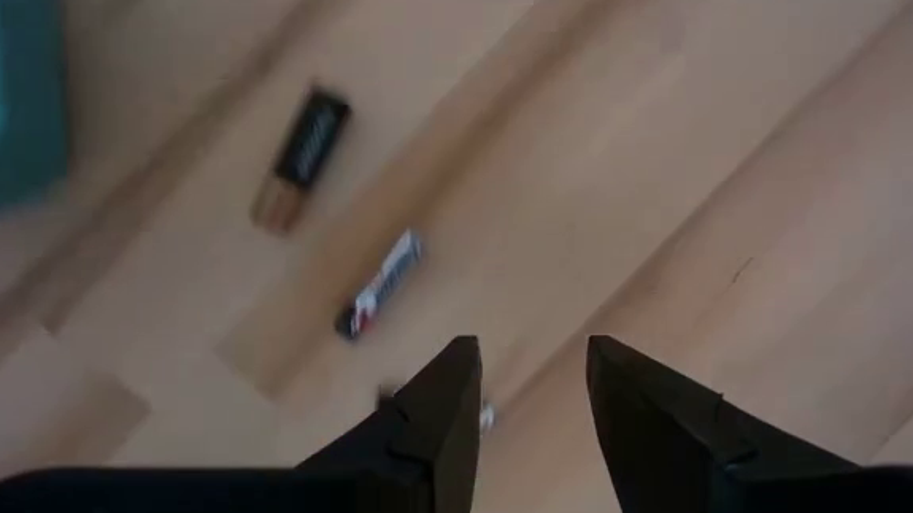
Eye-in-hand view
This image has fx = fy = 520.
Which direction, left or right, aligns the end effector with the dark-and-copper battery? left
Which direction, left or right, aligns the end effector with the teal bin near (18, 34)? left
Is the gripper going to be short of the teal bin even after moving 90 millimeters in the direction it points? no
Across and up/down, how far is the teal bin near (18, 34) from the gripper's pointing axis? left by 131 millimeters / up by 67 millimeters
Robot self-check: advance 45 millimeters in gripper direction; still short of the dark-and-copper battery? yes
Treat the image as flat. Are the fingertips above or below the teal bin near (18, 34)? below
